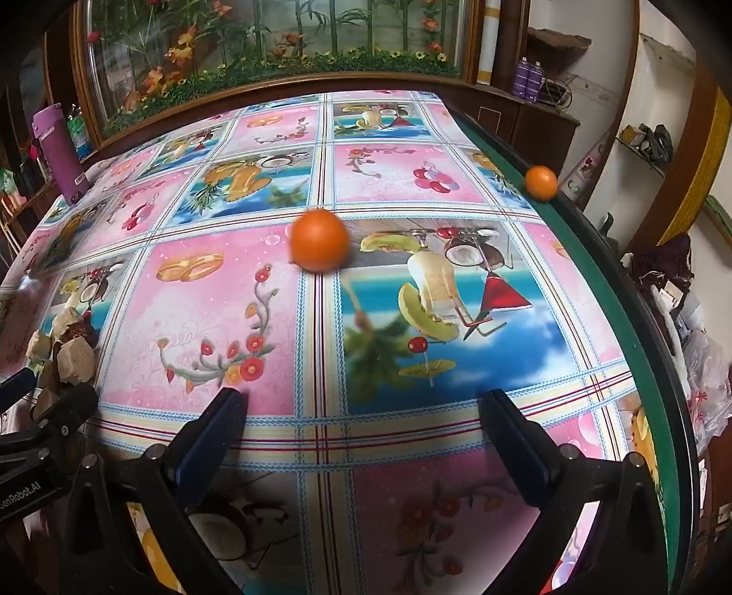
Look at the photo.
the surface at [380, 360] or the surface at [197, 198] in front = The surface at [380, 360].
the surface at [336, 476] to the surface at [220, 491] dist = 4.9 cm.
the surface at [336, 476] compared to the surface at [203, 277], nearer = The surface at [336, 476].
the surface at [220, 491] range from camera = 8.6 cm.
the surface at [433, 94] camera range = 36.0 cm.
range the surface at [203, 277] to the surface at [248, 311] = 4.5 cm.
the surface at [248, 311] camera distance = 13.9 cm.
